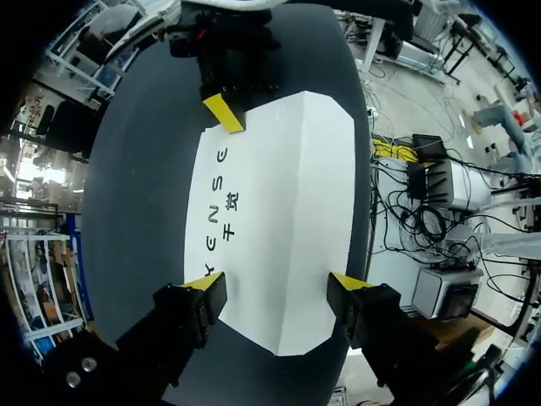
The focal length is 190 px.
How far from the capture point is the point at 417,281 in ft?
2.233

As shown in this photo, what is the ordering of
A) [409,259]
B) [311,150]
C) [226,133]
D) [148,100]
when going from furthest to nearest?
[409,259], [148,100], [226,133], [311,150]

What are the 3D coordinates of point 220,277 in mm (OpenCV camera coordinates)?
(-30, 45, 102)

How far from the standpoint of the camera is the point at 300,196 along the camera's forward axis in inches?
4.29

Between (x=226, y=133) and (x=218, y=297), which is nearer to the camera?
(x=218, y=297)

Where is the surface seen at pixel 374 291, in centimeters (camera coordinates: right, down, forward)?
(4.8, 4.1, 6.8)

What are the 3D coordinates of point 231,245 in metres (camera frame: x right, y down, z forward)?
(-0.030, 0.033, 0.137)

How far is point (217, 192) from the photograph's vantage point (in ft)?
0.521

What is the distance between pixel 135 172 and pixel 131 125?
0.441 ft

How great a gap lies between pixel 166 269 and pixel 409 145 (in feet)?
4.149

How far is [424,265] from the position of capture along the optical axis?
2.229 ft

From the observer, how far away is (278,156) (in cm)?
12.5

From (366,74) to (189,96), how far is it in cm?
132.8

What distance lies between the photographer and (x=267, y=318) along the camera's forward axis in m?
0.105

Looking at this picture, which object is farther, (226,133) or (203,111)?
(203,111)

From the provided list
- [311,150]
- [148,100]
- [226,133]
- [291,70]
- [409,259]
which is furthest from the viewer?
[409,259]

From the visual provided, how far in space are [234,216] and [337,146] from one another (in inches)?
3.67

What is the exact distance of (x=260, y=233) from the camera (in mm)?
119

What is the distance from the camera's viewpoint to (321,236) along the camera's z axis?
0.112 metres

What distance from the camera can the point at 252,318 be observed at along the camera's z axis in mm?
114

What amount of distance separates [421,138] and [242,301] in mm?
1264

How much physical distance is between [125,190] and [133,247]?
0.378 feet
